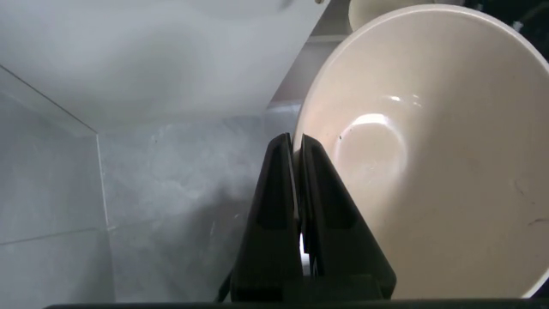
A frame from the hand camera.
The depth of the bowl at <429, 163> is 0.181 m.
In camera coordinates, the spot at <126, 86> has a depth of 0.444 m.
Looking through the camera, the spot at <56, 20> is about 0.275 m away.
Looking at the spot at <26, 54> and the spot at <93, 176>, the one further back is the spot at <93, 176>.
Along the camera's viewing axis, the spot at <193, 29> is 0.338 m out.
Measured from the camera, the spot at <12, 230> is 0.358 m away.
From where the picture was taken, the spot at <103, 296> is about 0.605 m away.
